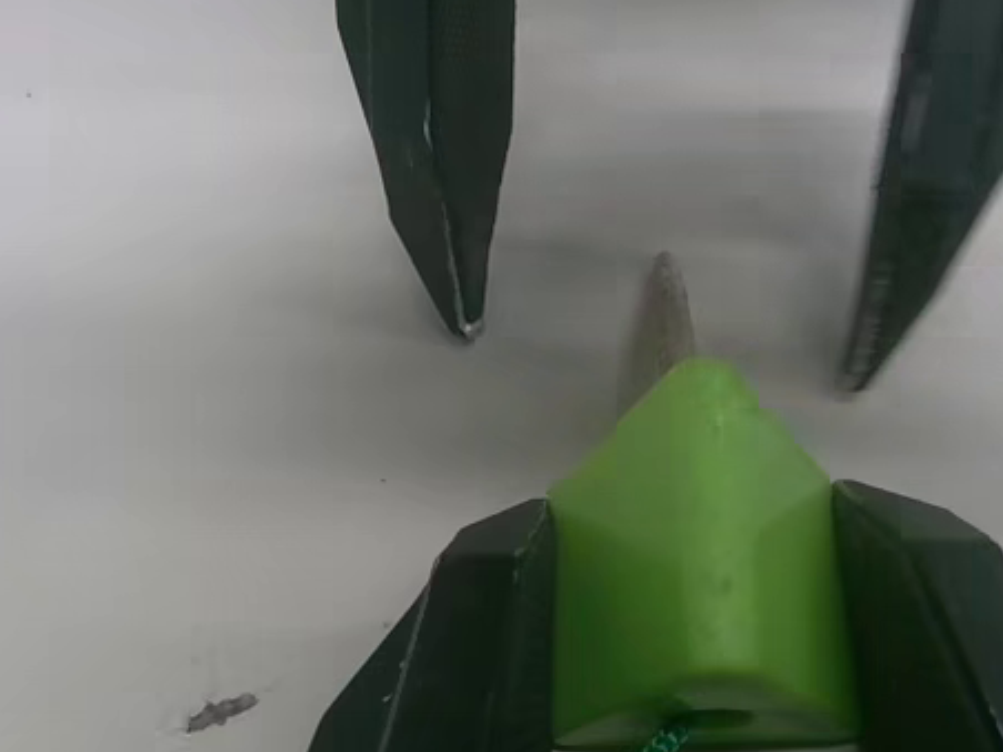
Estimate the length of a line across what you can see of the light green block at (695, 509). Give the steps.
Real span ≈ 4.0 cm
Opposite edges: (689, 360), (706, 750)
Apparent span = √((706 − 689)² + (750 − 360)²) = 390 px
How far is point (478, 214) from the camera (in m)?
0.110
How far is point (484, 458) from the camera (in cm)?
10.8
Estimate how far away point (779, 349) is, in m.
0.114
